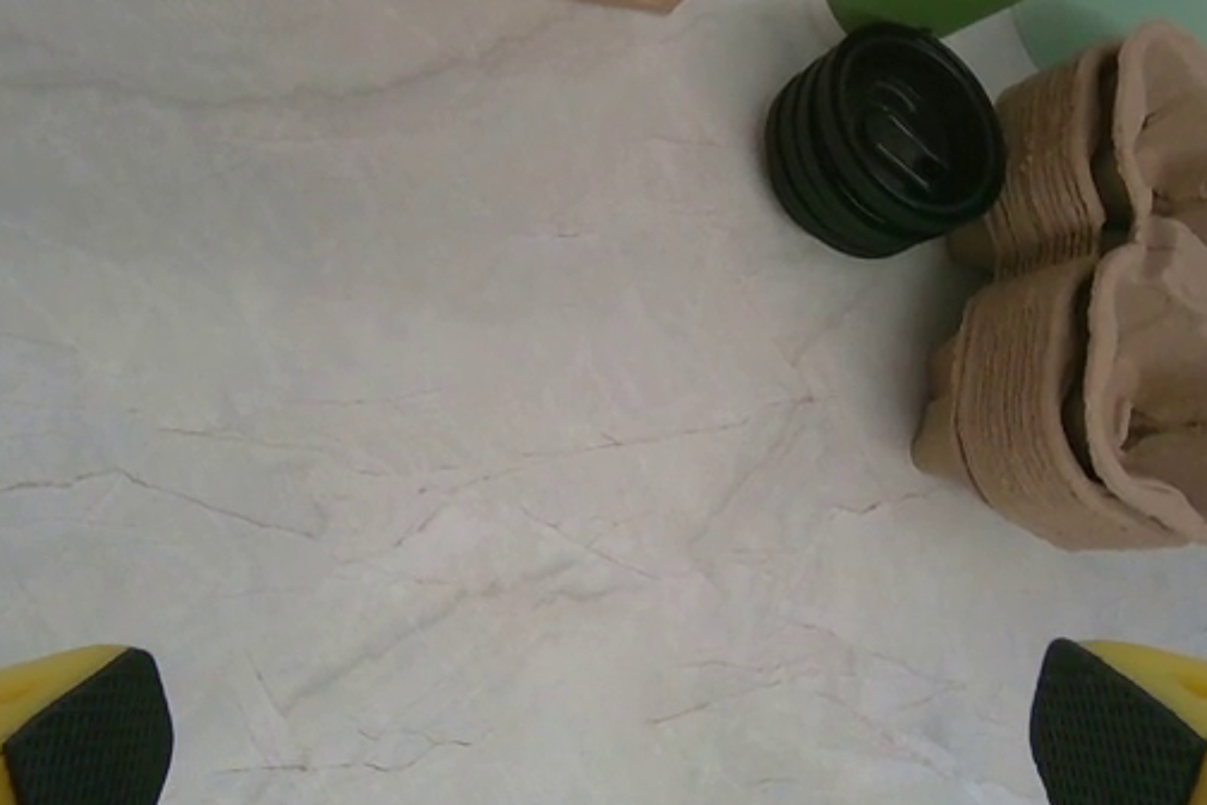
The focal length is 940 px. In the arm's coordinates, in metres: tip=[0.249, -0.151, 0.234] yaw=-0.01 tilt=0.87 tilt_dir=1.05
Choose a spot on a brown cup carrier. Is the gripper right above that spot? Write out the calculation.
Brown cup carrier: at (1102, 382)
Where the gripper would land: (228, 635)
Gap right in the picture ~ 0.265 m
Gap up in the picture ~ 0.082 m
Picture right, in the arm's axes = (cos(yaw), sin(yaw)) = (cos(-0.01), sin(-0.01)) = (1.000, -0.010)
Picture up, in the arm's axes = (-sin(yaw), cos(yaw)) = (0.010, 1.000)
Move = gap right * picture right + gap up * picture up = 0.265 * (1.000, -0.010) + 0.082 * (0.010, 1.000) = (0.266, 0.079) m
New position = tip + move = (0.249, -0.151) + (0.266, 0.079) = (0.515, -0.072) m
Distance to move = sqrt(0.266**2 + 0.079**2) = 0.277 m
Lined up (within 0.02 m)? 0.277 >= 0.02, so no
